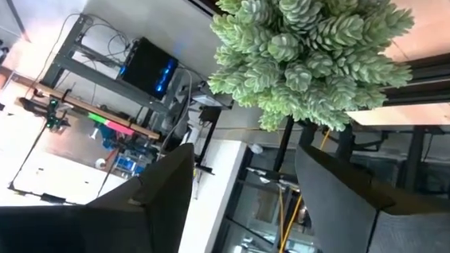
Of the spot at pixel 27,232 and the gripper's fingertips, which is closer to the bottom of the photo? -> the spot at pixel 27,232
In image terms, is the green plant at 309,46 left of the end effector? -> no
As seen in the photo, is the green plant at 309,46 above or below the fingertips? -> above
